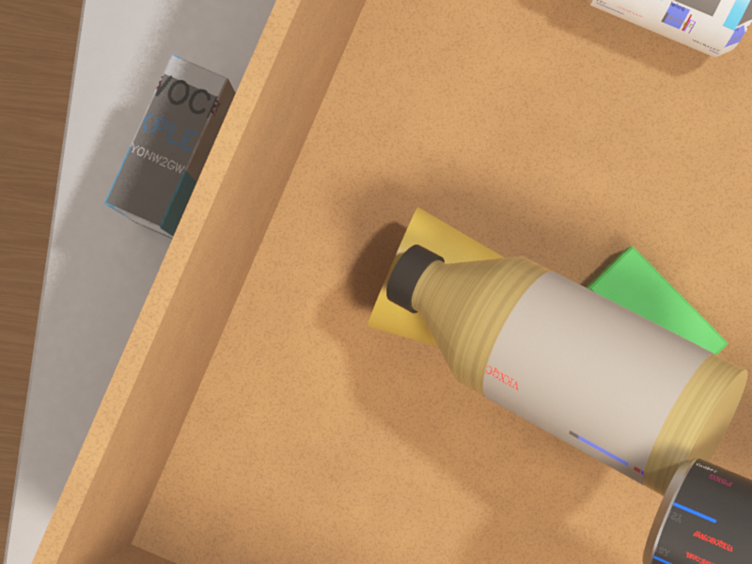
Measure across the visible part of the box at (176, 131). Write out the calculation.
Real size: about 7.9 cm
Edge pixels: (137, 222), (205, 68)
Size in the image = sqrt((205 - 137)^2 + (222 - 68)^2) = 168 px
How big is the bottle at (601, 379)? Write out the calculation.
Real size: about 16.6 cm
Edge pixels: (392, 271), (720, 441)
Size in the image = sqrt((720 - 392)^2 + (441 - 271)^2) = 369 px
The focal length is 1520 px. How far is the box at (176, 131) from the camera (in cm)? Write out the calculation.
Distance from the camera = focal length * real size / size in the image = 1520 * 7.9 / 168 = 71.5 cm
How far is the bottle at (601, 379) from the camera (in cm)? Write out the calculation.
Distance from the camera = focal length * real size / size in the image = 1520 * 16.6 / 369 = 68.4 cm
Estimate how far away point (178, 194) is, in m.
0.714
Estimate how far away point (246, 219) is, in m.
0.700
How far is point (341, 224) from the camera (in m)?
0.798
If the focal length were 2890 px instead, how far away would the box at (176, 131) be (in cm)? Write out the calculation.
Distance from the camera = focal length * real size / size in the image = 2890 * 7.9 / 168 = 135.9 cm
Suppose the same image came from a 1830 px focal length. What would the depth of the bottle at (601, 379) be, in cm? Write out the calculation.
Distance from the camera = focal length * real size / size in the image = 1830 * 16.6 / 369 = 82.3 cm
